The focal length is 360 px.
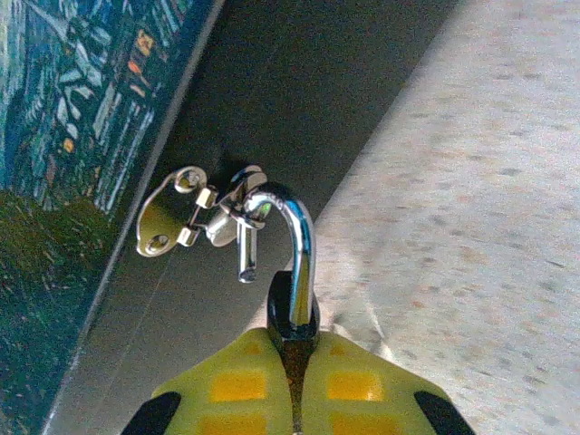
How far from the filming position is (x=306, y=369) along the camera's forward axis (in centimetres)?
7.2

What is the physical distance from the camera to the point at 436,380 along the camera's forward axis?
130 millimetres

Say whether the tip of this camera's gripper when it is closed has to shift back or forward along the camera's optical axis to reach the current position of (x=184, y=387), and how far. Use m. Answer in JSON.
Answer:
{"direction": "back", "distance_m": 0.028}

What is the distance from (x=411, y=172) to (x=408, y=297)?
0.156ft

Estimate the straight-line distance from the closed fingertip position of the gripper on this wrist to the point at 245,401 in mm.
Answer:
34

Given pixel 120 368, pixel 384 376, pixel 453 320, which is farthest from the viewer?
pixel 453 320

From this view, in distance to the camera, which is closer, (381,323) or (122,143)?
(122,143)

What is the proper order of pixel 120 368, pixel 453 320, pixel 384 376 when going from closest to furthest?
pixel 384 376 < pixel 120 368 < pixel 453 320

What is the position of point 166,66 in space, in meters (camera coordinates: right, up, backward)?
(-0.025, 0.031, -0.070)

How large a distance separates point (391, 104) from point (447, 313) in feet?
0.265

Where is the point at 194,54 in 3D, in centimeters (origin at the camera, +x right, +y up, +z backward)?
(-1.8, 3.1, -6.6)

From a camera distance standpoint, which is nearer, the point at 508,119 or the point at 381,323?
the point at 508,119

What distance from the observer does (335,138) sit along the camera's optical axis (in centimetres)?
12.0

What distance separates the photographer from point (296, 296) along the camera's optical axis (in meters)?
0.079

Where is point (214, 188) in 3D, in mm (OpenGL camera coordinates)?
(-19, 8, -86)

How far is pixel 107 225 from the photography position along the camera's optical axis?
0.083 m

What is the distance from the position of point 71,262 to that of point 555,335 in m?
0.146

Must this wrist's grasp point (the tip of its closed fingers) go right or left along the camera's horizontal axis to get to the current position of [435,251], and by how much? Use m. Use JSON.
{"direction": "right", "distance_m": 0.052}

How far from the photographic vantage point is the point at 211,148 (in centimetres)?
8.0

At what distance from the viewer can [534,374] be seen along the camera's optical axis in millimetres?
115

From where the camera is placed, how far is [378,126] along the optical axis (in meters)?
0.140

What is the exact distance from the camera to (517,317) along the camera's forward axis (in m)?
0.117

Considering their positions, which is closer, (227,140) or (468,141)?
(227,140)

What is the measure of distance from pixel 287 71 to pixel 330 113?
28 mm

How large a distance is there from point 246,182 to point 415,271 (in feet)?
0.263

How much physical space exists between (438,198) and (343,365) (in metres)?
0.081

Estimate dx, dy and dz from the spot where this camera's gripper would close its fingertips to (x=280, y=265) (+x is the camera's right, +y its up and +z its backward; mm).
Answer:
(-5, 18, -41)
